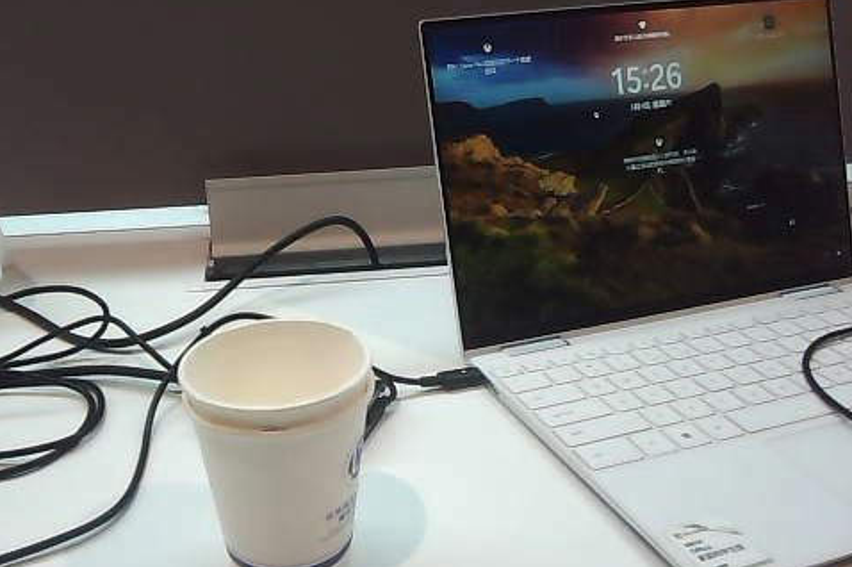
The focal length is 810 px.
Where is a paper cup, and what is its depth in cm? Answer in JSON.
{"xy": [277, 389], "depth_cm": 33.9}
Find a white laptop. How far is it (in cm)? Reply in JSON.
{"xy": [640, 157], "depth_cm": 50.8}
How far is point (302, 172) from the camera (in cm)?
71.4
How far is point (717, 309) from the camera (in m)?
0.521
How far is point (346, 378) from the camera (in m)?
0.322
